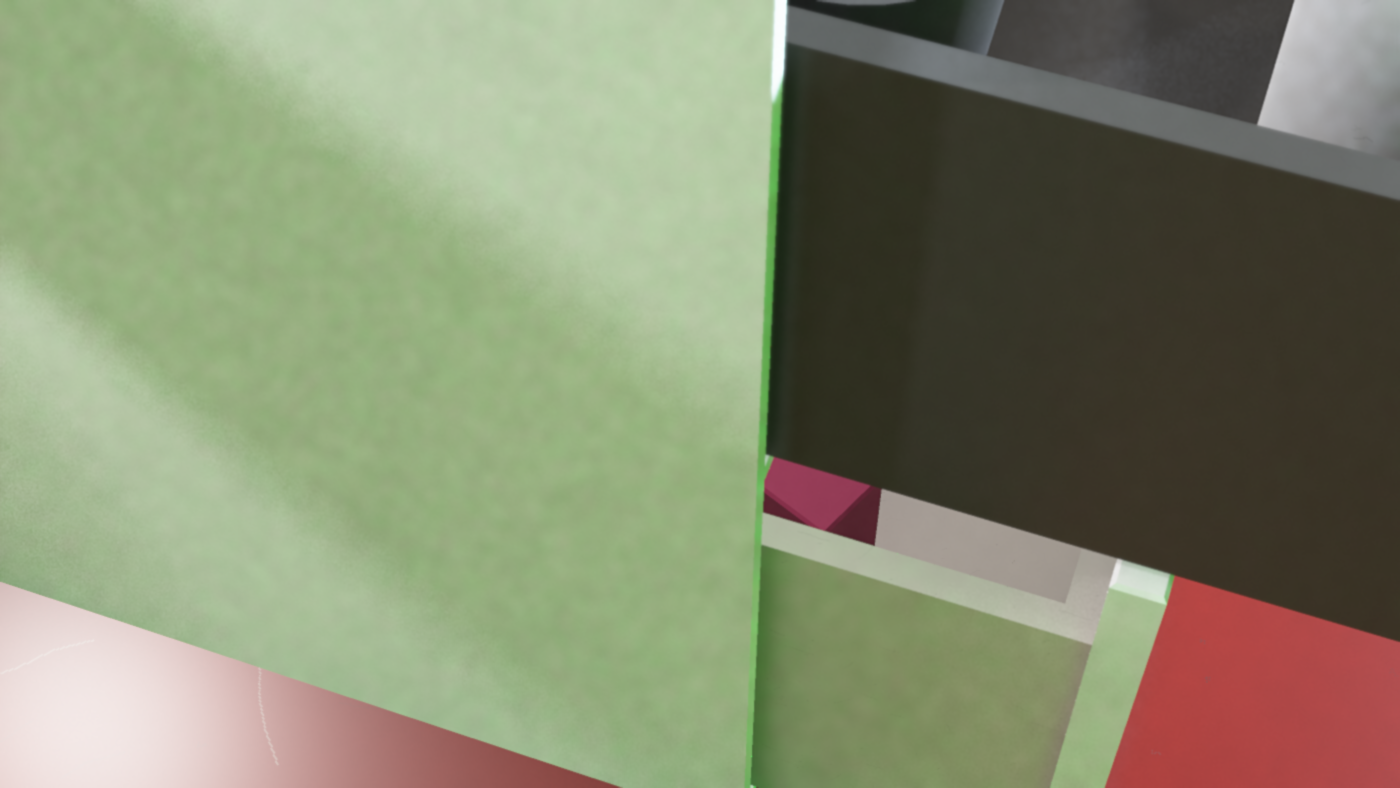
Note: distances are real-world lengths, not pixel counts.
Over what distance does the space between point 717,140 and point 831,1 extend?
0.052 m

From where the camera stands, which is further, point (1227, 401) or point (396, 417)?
point (396, 417)

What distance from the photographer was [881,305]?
0.416m

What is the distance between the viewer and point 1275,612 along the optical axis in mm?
634

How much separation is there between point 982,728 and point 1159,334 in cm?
16.2

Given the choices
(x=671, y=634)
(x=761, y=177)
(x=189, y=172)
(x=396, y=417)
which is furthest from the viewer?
(x=671, y=634)

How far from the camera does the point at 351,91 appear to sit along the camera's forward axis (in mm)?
403

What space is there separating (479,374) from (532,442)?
22 millimetres

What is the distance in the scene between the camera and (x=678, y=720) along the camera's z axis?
1.833 ft

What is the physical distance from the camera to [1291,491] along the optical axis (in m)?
0.417

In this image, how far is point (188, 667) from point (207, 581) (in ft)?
0.145

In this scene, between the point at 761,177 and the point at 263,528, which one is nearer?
the point at 761,177

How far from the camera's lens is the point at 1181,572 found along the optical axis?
0.450 meters

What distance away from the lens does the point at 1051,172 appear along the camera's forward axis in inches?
14.64

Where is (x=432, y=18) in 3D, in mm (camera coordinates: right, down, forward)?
(-45, -63, 380)

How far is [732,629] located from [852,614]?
2.8cm

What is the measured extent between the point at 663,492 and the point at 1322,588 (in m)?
0.135

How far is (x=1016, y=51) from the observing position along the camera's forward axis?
532 mm

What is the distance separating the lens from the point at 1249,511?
426 mm

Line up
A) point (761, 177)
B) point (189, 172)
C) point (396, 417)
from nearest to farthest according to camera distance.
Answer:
point (761, 177)
point (189, 172)
point (396, 417)

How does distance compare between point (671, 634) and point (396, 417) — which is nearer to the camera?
point (396, 417)

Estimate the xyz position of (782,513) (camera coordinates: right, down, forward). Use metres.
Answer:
(0.022, 0.032, 0.602)

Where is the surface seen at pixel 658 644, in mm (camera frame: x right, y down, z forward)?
(-10, 59, 530)
